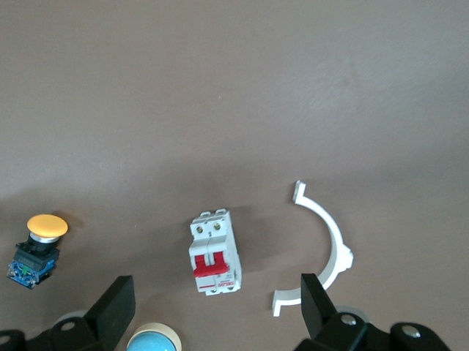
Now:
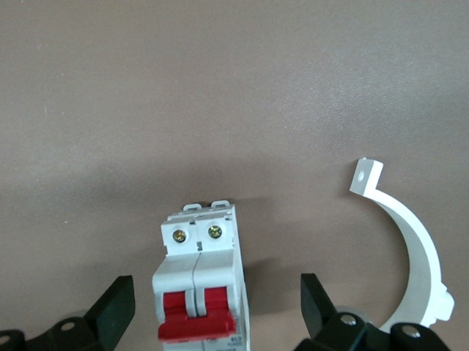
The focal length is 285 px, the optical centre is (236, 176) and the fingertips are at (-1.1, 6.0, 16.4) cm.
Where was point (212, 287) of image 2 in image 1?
[216, 251]
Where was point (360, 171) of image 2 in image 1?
[296, 188]
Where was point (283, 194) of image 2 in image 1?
[255, 203]
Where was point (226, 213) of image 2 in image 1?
[222, 217]
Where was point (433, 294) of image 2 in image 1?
[339, 253]
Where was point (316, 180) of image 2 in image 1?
[273, 194]
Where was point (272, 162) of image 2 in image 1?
[249, 185]
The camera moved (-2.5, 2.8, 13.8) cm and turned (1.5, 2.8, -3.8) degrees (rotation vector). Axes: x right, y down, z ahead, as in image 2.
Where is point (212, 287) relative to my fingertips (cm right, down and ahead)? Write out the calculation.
In image 1: (216, 251)
Lens distortion: small, but there's too little parallax to triangulate reliably
Depth by eye ≈ 11.9 cm
Right of the camera = (x - centre x) × depth / focal length = (212 - 236) × 11.9 / 285 = -1.0 cm
Down from the camera = (y - centre y) × depth / focal length = (287 - 176) × 11.9 / 285 = 4.6 cm
From the fingertips = (right, down, depth) - fingertips = (-1.0, 4.6, 11.9) - (-1.1, 6.0, 16.4) = (0.1, -1.4, -4.5) cm
Would closing now pinch that exact spot? no
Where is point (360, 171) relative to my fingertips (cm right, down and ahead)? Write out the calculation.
In image 1: (296, 188)
Lens distortion: small
Corrected for the turn = (296, 188) rotated by (-1.5, -2.8, 3.8) degrees = (281, 199)
Disparity in x = 281 - 360 = -79 px
Pixels from centre = 281 - 236 = 45 px
Depth = (focal length × move right - pixels from centre × move ahead) / disparity = (285 × (-2.5) - 45 × 13.8) / (-79) = (-712.5 - 621) / (-79) = -1333.5 / (-79) = 16.9 cm
Right of the camera = (x - centre x) × depth / focal length = (360 - 236) × 16.9 / 285 = 7.4 cm
Down from the camera = (y - centre y) × depth / focal length = (171 - 176) × 16.9 / 285 = -0.3 cm
From the fingertips = (right, down, depth) - fingertips = (7.4, -0.3, 16.9) - (-1.1, 6.0, 16.4) = (8.5, -6.3, 0.5) cm
Would closing now pinch that exact spot? no
